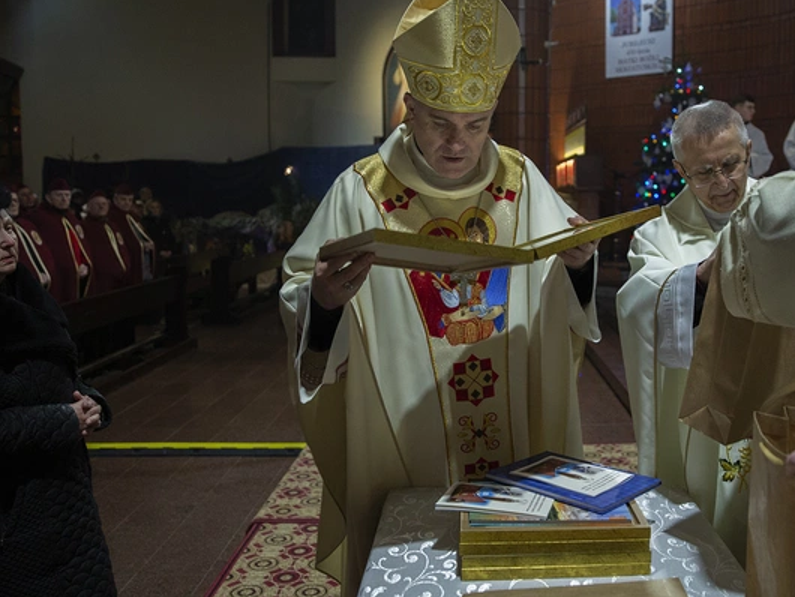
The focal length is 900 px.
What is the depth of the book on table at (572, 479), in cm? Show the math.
Endpoints: (486, 476), (660, 483)
Physical size ≈ 31.7 cm
Size in the image = sqrt((660 - 486)^2 + (483 - 476)^2) = 174 px
Distance from the camera = focal length * physical size / size in the image = 900 * 31.7 / 174 = 164.0 cm
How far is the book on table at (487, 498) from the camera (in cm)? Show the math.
Endpoints: (442, 495), (552, 506)
Physical size ≈ 19.1 cm
Size in the image = sqrt((552 - 442)^2 + (506 - 495)^2) = 111 px
Distance from the camera = focal length * physical size / size in the image = 900 * 19.1 / 111 = 154.9 cm
